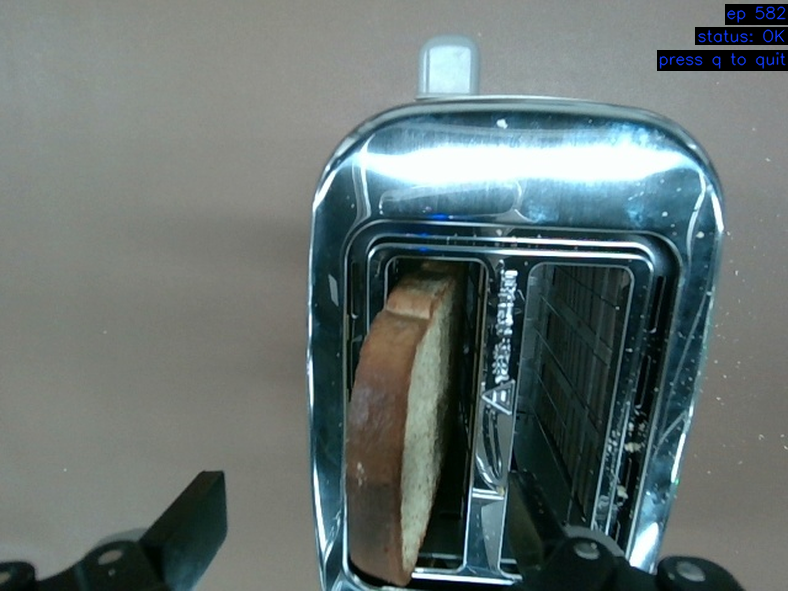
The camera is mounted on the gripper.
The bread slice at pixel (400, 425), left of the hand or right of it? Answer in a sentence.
Aligning the TCP with the bread slice at pixel (400, 425) requires a shift to the right.
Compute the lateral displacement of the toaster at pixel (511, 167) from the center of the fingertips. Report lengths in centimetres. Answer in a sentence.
The sideways correction needed to align the end effector with the toaster at pixel (511, 167) is 4.9 cm to the right.
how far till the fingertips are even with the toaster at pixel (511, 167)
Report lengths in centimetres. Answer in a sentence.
The approach-axis offset between the TCP and the toaster at pixel (511, 167) is 0.7 cm.
